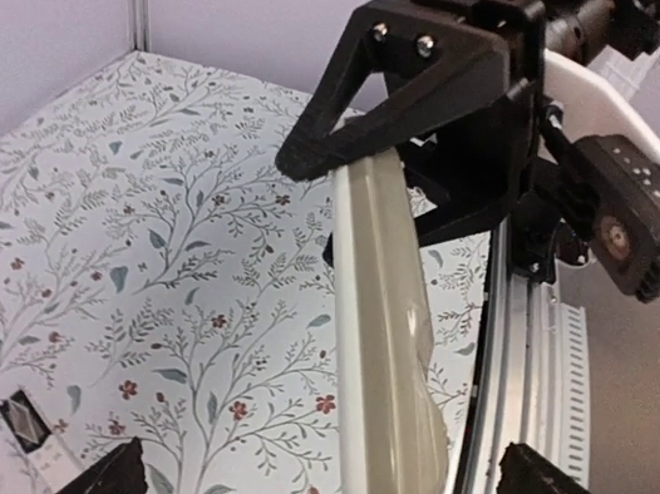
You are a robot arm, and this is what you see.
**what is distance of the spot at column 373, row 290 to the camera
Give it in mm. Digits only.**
103

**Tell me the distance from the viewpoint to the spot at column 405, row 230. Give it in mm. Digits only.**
121

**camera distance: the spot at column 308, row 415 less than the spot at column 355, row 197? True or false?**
False

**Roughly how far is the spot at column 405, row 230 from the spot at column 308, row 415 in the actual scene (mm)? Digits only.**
263

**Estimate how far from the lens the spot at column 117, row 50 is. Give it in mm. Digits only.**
712

